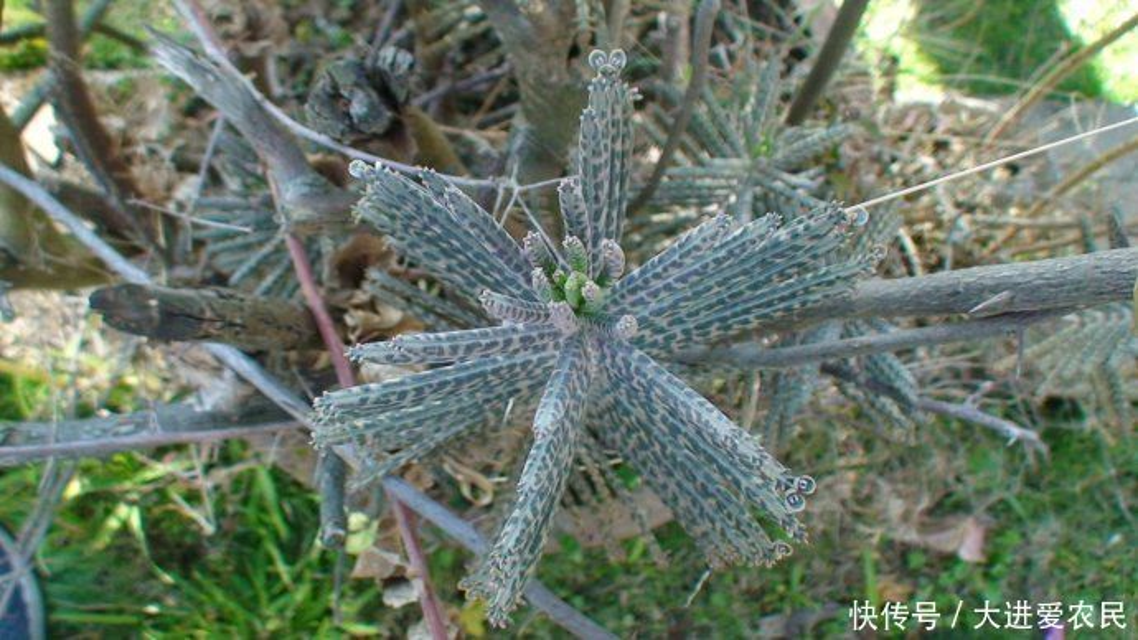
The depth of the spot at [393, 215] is 39 cm.
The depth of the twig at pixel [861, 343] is 43 cm.
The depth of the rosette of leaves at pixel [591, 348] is 39 cm.
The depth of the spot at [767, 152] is 55 cm.
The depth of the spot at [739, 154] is 55 cm.
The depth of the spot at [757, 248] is 39 cm.
